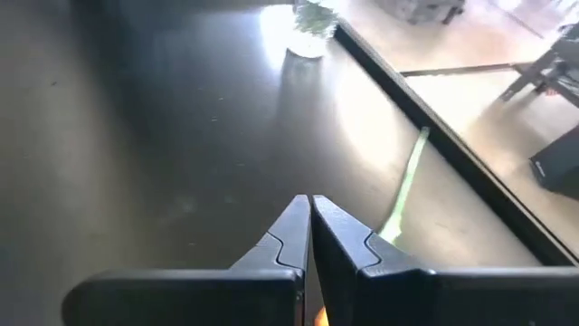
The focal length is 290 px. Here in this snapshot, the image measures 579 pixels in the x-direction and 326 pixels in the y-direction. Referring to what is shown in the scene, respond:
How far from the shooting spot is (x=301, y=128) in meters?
0.35

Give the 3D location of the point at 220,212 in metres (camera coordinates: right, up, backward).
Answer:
(-0.059, -0.045, -0.256)

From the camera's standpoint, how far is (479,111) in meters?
2.16

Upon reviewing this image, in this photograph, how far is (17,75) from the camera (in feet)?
0.94

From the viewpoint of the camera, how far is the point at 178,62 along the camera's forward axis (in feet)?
1.19

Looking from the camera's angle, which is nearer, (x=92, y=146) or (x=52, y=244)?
(x=52, y=244)

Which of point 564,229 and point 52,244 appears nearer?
point 52,244

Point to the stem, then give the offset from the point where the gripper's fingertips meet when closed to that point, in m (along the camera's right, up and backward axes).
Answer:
(404, 185), offset (0.123, -0.010, -0.227)

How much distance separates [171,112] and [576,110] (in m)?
3.59

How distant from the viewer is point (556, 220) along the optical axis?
164.9cm

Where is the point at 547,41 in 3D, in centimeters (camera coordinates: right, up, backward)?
(319.5, 145.9, -357.4)

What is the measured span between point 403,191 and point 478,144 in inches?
76.43

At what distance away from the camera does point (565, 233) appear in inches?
63.24

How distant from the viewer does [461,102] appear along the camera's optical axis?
2181 mm

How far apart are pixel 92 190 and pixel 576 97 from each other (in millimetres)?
3009

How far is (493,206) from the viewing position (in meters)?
0.35

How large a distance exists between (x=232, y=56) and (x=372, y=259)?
0.39 m

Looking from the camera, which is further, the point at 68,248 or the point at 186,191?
the point at 186,191
